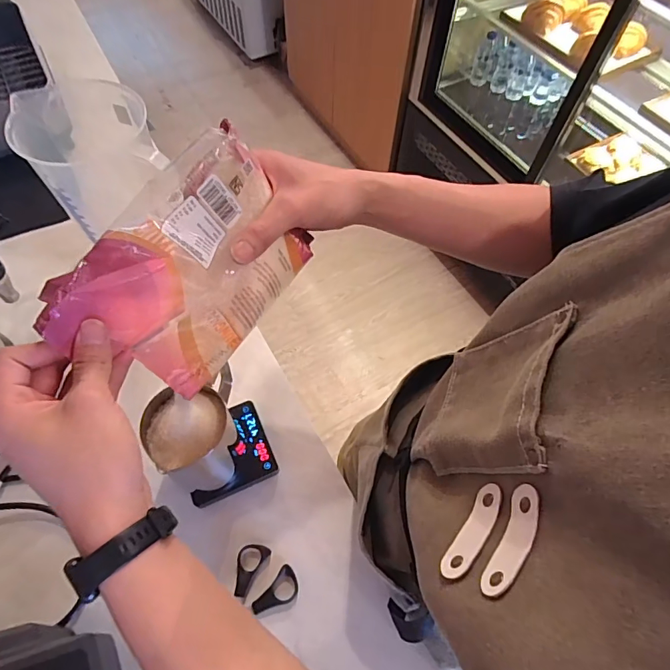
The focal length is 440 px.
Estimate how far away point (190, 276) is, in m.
0.332
